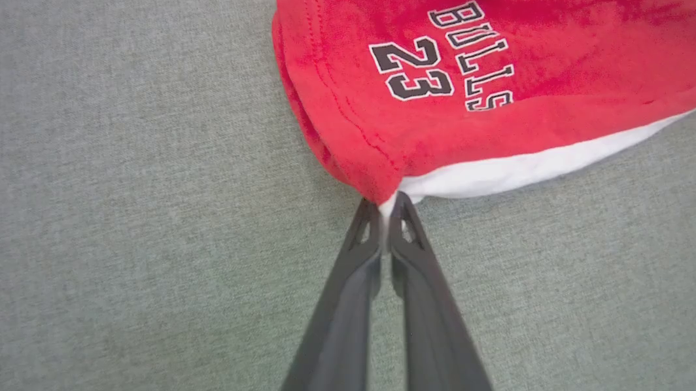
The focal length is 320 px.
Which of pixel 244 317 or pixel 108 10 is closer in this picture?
pixel 244 317

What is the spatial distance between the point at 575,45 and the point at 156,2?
0.21 metres

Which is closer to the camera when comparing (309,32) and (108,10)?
(309,32)

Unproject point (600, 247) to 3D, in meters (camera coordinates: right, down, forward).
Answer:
(0.122, 0.025, 0.144)

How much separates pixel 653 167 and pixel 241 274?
0.21m

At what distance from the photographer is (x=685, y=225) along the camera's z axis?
0.481 feet

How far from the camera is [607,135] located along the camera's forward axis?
0.14 m

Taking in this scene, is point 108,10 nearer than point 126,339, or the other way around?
point 126,339

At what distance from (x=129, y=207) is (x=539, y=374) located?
19.7 centimetres

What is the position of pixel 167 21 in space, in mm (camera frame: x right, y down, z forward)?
(-89, -87, 159)

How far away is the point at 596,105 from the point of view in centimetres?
14.1

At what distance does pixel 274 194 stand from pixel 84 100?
0.329ft

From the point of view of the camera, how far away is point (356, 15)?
0.15 meters

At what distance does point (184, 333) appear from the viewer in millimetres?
139

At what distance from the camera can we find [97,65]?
15.5 centimetres

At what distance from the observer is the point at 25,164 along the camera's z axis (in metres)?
0.15

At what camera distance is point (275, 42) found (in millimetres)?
153

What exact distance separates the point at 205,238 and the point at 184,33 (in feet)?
0.33

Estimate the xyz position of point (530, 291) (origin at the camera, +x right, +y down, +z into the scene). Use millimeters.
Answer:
(84, 44, 142)

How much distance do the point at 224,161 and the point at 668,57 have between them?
23.0cm

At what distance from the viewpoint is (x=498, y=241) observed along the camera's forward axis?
0.14 m
